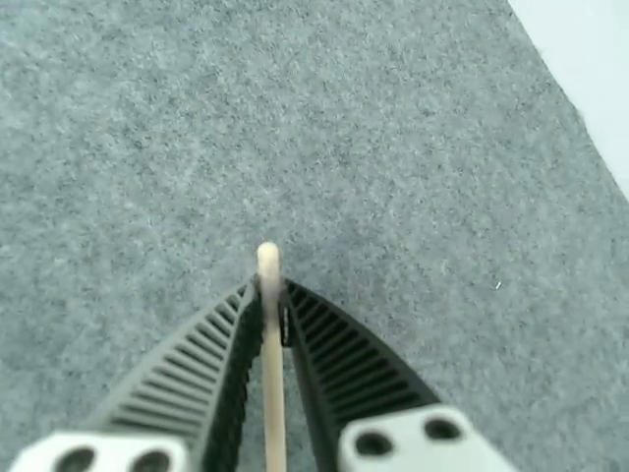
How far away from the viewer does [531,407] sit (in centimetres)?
23.2

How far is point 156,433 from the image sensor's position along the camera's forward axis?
77mm

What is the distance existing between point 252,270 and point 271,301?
46mm

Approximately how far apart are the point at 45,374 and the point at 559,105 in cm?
32.6

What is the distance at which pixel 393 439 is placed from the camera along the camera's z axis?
2.89 inches

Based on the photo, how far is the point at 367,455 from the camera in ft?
0.24

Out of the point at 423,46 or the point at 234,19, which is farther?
the point at 423,46

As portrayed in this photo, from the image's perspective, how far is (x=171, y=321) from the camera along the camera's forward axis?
0.526ft

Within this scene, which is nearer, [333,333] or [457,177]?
[333,333]

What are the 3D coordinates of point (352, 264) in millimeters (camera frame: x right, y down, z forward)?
(17, 12, 201)

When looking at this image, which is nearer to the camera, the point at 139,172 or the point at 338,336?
the point at 338,336

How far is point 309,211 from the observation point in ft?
0.65

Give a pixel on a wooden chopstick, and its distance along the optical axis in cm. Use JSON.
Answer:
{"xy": [268, 264], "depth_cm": 13.8}

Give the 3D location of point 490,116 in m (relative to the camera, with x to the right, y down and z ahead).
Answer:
(0.106, -0.072, 0.268)

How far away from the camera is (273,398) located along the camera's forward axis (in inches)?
5.64

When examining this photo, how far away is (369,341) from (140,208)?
105 mm

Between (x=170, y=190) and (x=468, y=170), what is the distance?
163mm

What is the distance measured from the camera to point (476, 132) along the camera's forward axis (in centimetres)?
25.9
